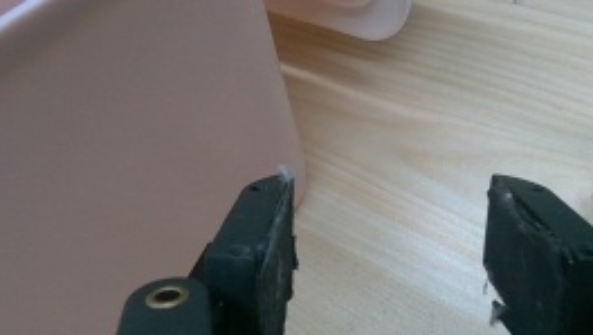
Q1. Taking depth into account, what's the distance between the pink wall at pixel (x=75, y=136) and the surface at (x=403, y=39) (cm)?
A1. Estimated: 20.7 cm.

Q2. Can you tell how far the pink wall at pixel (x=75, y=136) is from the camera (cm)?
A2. Depth: 9.2 cm.

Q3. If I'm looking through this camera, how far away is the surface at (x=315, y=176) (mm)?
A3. 217 mm or so.

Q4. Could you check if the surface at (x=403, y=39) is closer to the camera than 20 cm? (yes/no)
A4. no

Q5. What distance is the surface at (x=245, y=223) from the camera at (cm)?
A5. The depth is 8.0 cm.

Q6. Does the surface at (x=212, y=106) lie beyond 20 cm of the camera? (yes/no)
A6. no

